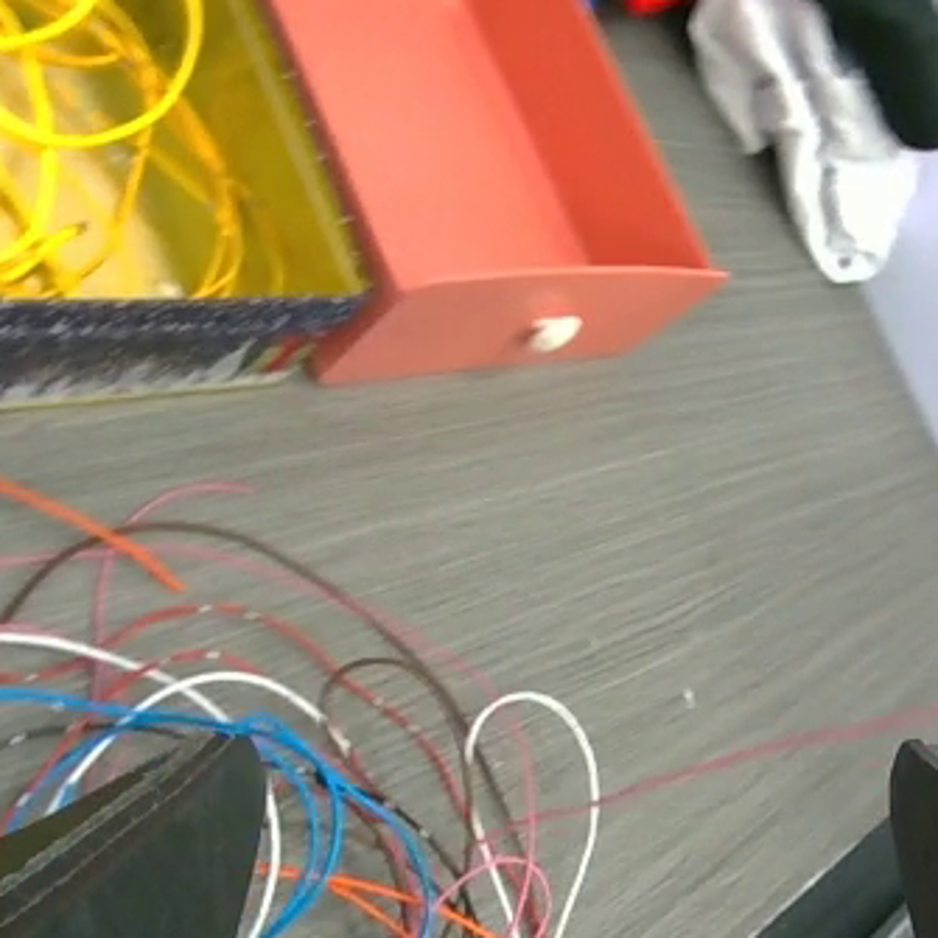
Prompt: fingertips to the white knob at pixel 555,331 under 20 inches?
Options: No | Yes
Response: Yes

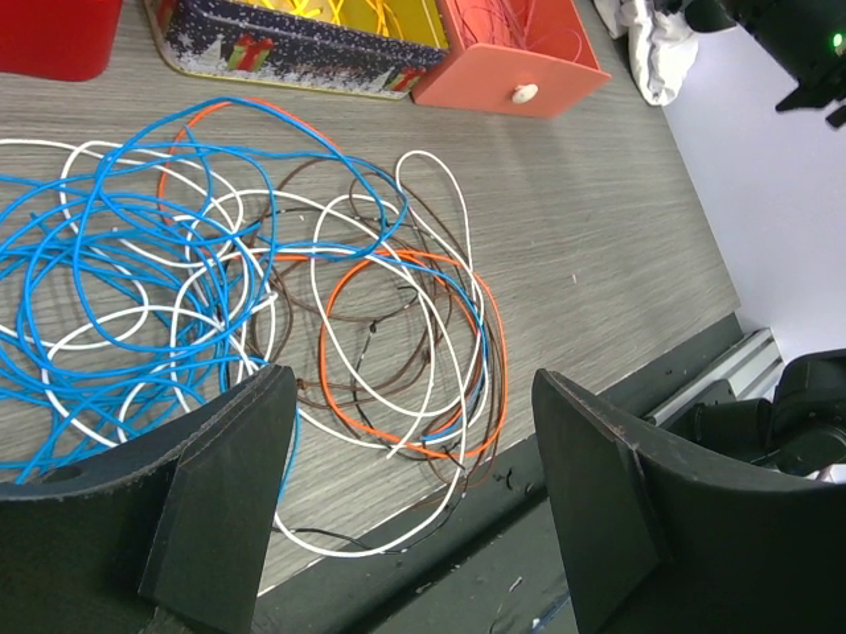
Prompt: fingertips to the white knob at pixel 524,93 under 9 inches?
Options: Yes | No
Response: No

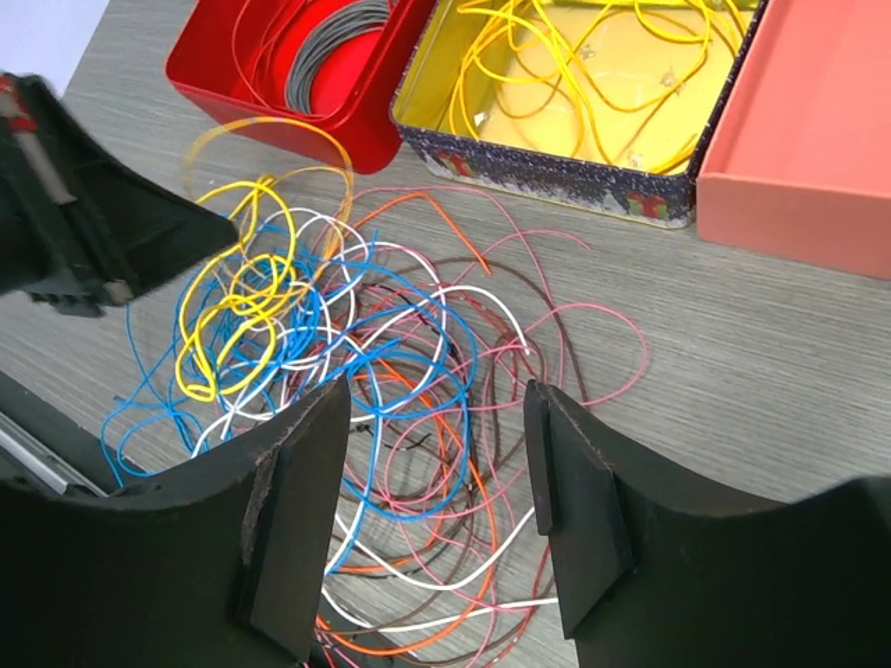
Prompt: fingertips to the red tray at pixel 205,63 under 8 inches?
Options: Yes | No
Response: No

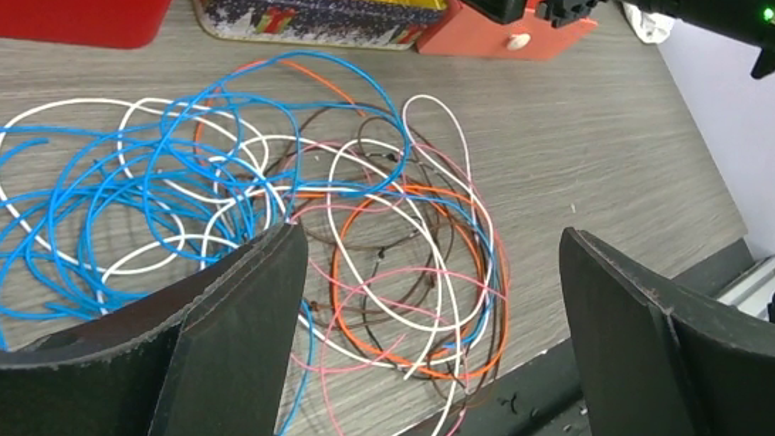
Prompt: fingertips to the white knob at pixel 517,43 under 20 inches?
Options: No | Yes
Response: Yes

